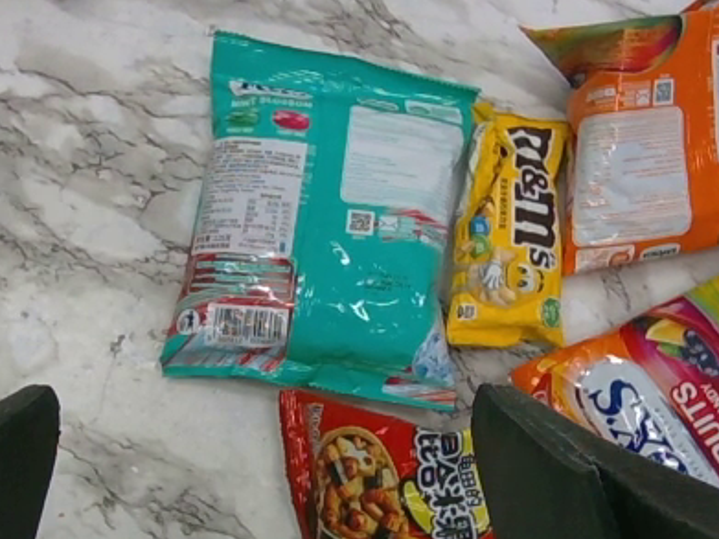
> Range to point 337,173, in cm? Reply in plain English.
Looking through the camera, point 337,173 is about 34.0 cm away.
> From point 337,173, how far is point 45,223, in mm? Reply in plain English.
The estimated distance from point 45,223 to point 337,173 is 144 mm.
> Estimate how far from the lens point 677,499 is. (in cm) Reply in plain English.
From the viewpoint of this photo, point 677,499 is 8.7 cm away.
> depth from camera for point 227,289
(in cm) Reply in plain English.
The camera sees point 227,289 at a depth of 31.7 cm.
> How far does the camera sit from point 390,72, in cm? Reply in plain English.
Point 390,72 lies at roughly 37.7 cm from the camera.
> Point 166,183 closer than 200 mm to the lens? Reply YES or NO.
NO
